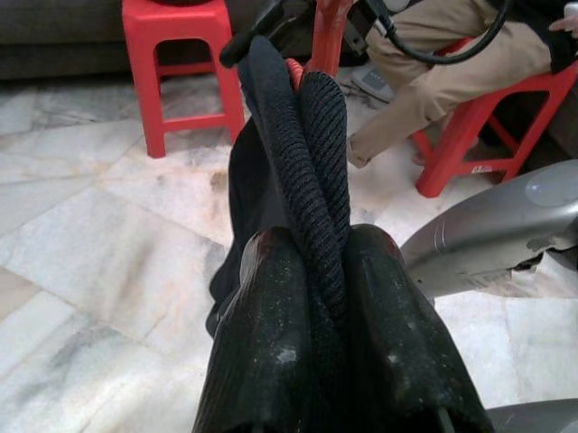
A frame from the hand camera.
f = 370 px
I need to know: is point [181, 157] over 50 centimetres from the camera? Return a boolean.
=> True
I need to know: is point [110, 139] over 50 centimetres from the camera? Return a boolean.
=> True
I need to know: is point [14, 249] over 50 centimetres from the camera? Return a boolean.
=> True
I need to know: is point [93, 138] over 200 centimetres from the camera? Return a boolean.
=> False
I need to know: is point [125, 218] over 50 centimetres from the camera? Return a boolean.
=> True
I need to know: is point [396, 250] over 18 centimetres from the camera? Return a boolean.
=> False
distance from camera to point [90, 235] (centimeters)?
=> Looks like 96.5 centimetres.
